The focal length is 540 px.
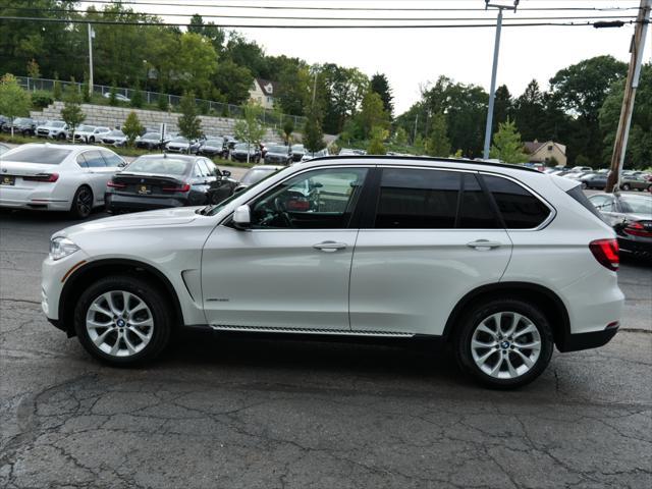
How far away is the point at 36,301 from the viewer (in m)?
6.23

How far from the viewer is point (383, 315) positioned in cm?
422

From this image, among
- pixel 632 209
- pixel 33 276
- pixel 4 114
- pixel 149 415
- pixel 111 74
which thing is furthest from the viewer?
pixel 111 74

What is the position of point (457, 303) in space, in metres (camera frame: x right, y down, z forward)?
(1.02, 0.45, 4.20)

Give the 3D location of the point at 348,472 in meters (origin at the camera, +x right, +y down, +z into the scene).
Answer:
(0.13, 1.31, 3.13)

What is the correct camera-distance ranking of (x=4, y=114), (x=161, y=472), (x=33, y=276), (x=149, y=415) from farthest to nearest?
(x=4, y=114)
(x=33, y=276)
(x=149, y=415)
(x=161, y=472)

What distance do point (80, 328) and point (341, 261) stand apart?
219cm

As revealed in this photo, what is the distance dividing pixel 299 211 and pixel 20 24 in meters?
81.3

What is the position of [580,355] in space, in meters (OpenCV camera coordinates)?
(2.51, 1.09, 5.38)

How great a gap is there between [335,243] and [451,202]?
0.99m

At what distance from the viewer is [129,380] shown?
4.24m

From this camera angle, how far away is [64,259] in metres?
4.37

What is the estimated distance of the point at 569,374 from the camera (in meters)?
4.85

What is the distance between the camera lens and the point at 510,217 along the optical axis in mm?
4305

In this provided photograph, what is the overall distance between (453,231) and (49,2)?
90.0 m

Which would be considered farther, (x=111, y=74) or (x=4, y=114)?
(x=111, y=74)

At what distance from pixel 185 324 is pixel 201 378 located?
0.45 m

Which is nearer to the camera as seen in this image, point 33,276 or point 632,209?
point 33,276

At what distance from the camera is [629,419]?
4000 millimetres

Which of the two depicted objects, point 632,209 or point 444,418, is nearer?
point 444,418

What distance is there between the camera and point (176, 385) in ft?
13.8

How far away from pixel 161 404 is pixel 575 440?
9.35 feet

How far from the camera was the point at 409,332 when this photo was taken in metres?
4.24
